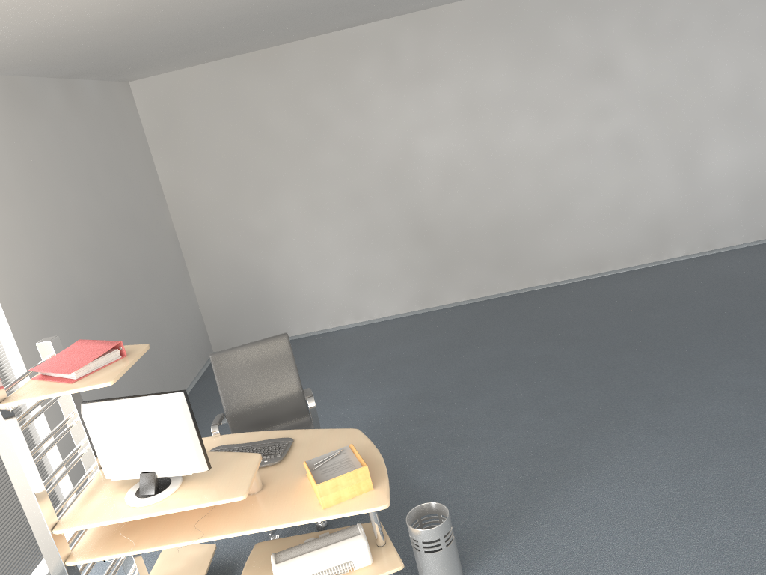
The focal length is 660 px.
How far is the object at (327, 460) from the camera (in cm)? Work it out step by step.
Opposite edges: (312, 468), (342, 449)
True size ≈ 15.7 cm
Size in pixels = √((342 - 312)² + (468 - 449)²) = 36 px
Depth = focal length · true size / size in pixels = 660 · 15.7 / 36 = 287.8 cm
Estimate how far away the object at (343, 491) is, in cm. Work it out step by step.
Opposite edges: (318, 499), (372, 486)
True size ≈ 24.4 cm
Size in pixels = √((372 - 318)² + (499 - 486)²) = 56 px
Depth = focal length · true size / size in pixels = 660 · 24.4 / 56 = 287.6 cm
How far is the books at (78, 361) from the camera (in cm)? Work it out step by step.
Opposite edges: (39, 379), (118, 341)
True size ≈ 37.2 cm
Size in pixels = √((118 - 39)² + (379 - 341)²) = 88 px
Depth = focal length · true size / size in pixels = 660 · 37.2 / 88 = 279.0 cm
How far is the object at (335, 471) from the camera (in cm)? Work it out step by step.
Opposite edges: (310, 481), (363, 460)
True size ≈ 24.6 cm
Size in pixels = √((363 - 310)² + (481 - 460)²) = 57 px
Depth = focal length · true size / size in pixels = 660 · 24.6 / 57 = 284.8 cm
